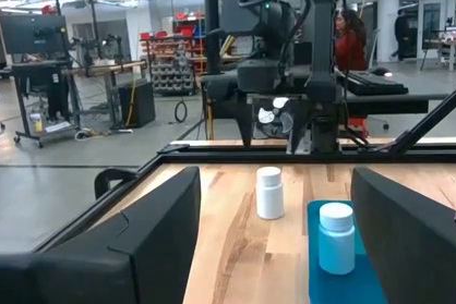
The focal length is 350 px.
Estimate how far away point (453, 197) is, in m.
0.523
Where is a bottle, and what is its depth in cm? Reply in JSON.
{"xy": [335, 236], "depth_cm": 37.6}
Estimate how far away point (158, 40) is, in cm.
469.1
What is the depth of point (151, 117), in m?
4.132
